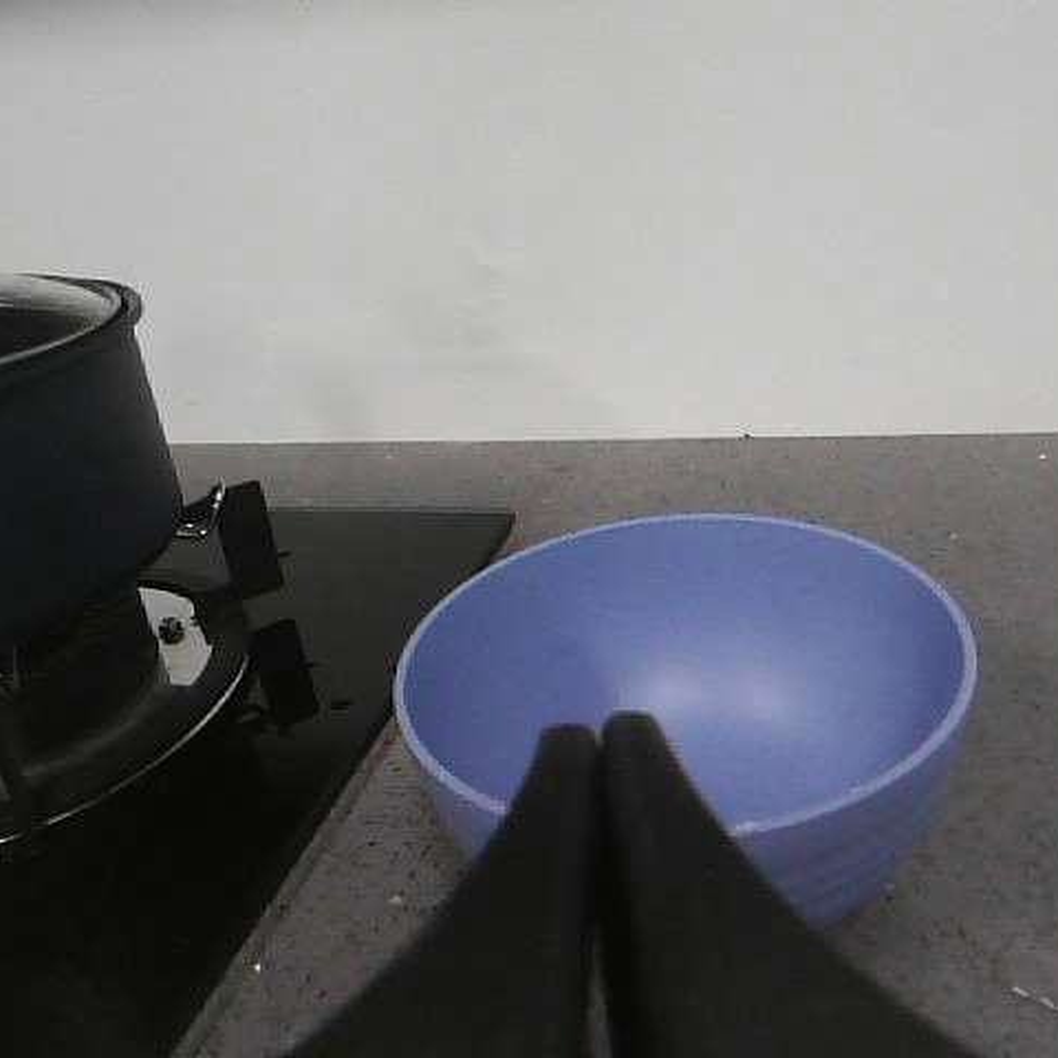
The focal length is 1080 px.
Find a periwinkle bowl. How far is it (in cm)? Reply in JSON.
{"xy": [695, 684], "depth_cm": 34.5}
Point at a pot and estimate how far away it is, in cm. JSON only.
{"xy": [12, 474], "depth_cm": 32.0}
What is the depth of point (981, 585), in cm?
43.1
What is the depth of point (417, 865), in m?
0.323
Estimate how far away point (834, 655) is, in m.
0.321
